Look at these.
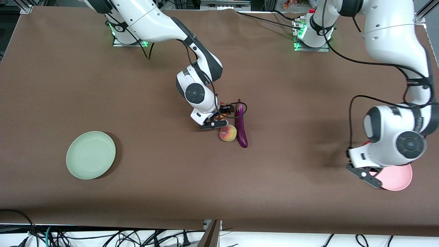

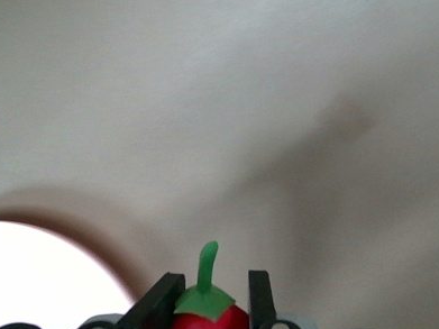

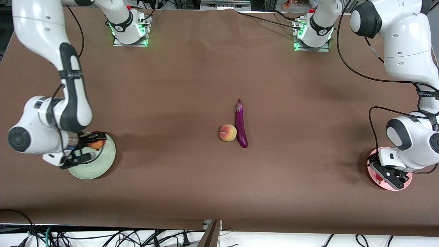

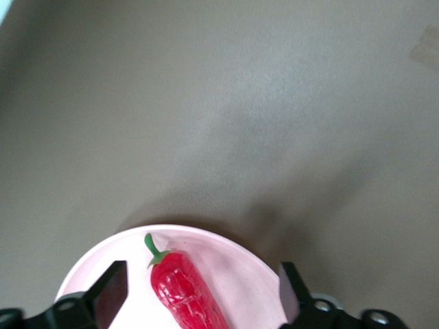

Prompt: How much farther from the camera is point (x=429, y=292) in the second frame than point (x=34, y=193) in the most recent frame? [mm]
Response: 49 mm

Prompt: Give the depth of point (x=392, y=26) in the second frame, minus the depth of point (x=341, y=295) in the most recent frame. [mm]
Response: 48 mm

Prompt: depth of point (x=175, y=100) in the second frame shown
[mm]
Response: 275 mm

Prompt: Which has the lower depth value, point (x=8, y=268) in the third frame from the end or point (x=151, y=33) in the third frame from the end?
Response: point (x=151, y=33) in the third frame from the end

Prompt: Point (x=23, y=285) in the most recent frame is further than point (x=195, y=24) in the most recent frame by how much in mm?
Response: 43 mm

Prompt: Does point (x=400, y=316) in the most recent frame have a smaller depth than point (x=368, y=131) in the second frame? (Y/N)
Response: Y

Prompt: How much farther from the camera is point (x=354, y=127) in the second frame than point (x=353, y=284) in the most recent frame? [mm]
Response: 70 mm

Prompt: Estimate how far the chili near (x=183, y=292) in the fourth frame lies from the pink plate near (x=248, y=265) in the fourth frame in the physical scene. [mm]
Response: 48 mm

